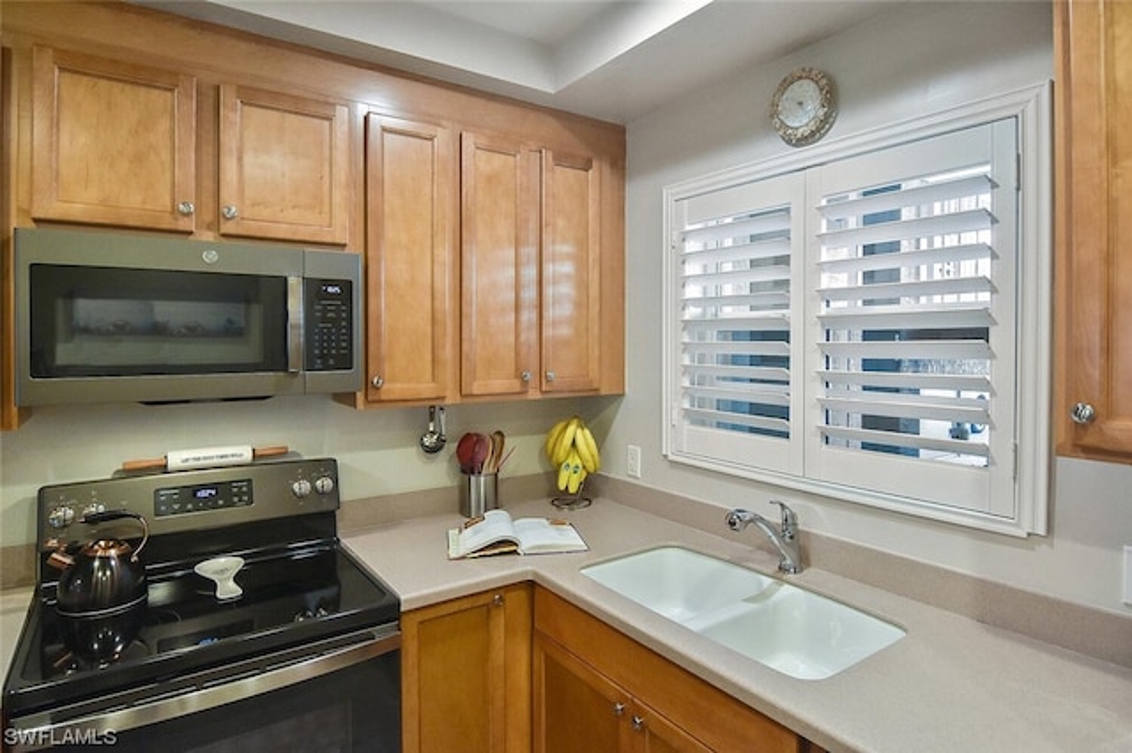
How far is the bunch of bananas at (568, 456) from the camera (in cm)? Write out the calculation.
Opposite edges: (572, 417), (572, 495)
Real size ≈ 29.8 cm
Size in pixels = 495 - 417 = 78 px
Focal length ≈ 630 px
Depth = focal length · real size / size in pixels = 630 · 29.8 / 78 = 240.7 cm
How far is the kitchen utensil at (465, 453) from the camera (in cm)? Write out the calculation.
Opposite edges: (468, 432), (464, 474)
Real size ≈ 15.0 cm
Size in pixels = √((468 - 464)² + (474 - 432)²) = 42 px
Depth = focal length · real size / size in pixels = 630 · 15.0 / 42 = 225.0 cm
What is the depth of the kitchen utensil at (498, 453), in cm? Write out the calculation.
Opposite edges: (498, 430), (495, 472)
Real size ≈ 15.4 cm
Size in pixels = √((498 - 495)² + (472 - 430)²) = 42 px
Depth = focal length · real size / size in pixels = 630 · 15.4 / 42 = 231.0 cm
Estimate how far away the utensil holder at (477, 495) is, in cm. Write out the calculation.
Opposite edges: (479, 473), (479, 517)
Real size ≈ 15.5 cm
Size in pixels = 517 - 473 = 44 px
Depth = focal length · real size / size in pixels = 630 · 15.5 / 44 = 221.9 cm
